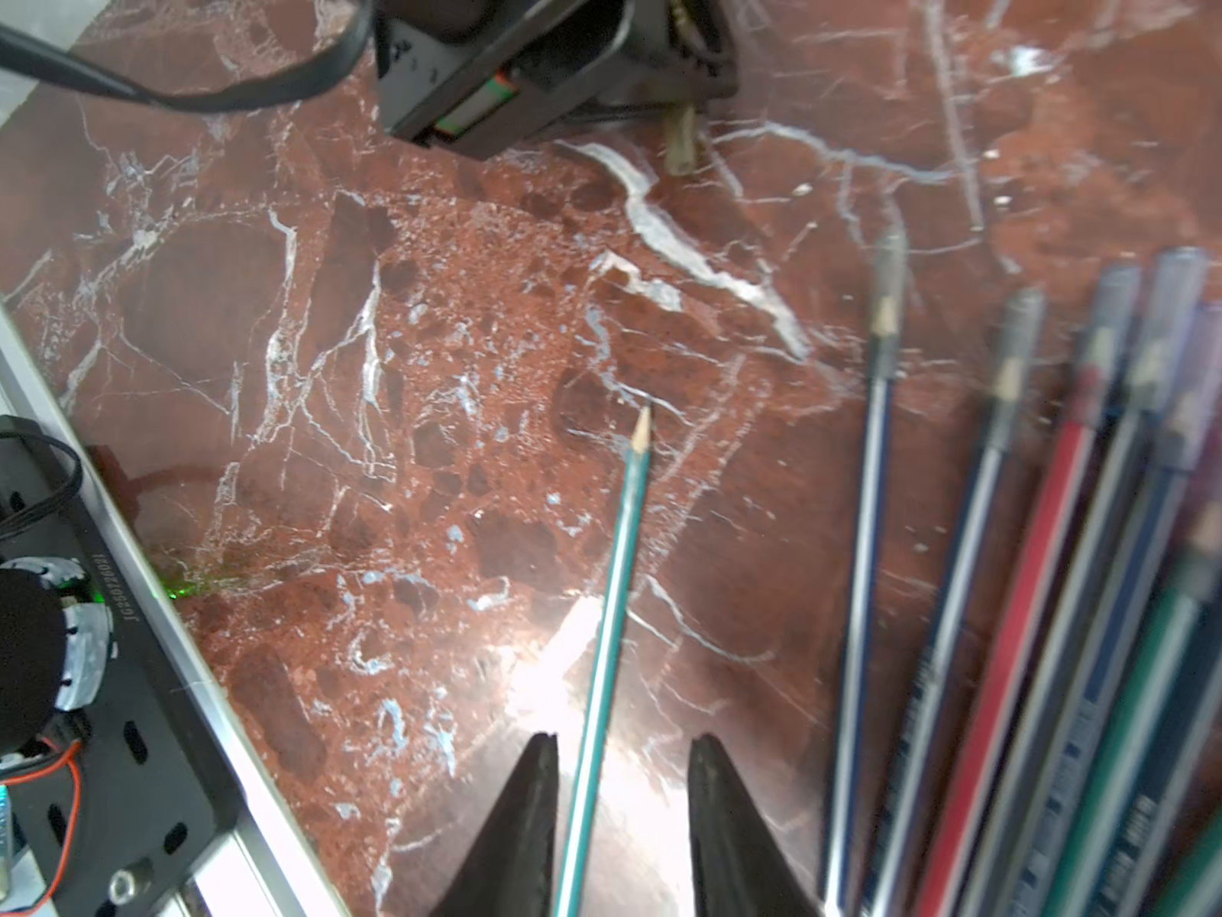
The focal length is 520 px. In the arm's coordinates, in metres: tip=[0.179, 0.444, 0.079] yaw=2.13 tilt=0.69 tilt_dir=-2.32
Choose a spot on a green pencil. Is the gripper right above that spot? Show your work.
Green pencil: pixel (638, 456)
Going straight down, the gripper lands at: (670, 683)
Gap right in the picture ≈ -0.008 m
Gap up in the picture ≈ 0.066 m
Picture right, in the arm's axes = (cos(yaw), sin(yaw)) = (cos(2.13), sin(2.13)) = (-0.531, 0.848)
Picture up, in the arm's axes = (-sin(yaw), cos(yaw)) = (-0.848, -0.531)
Move = gap right * picture right + gap up * picture up = -0.008 * (-0.531, 0.848) + 0.066 * (-0.848, -0.531) = (-0.052, -0.042) m
Target = tip + move = (0.179, 0.444) + (-0.052, -0.042) = (0.127, 0.402) m
Distance to move = sqrt((-0.052)^2 + (-0.042)^2) = 0.067 m
Lined up (within 0.02 m)? 0.067 >= 0.02, so no
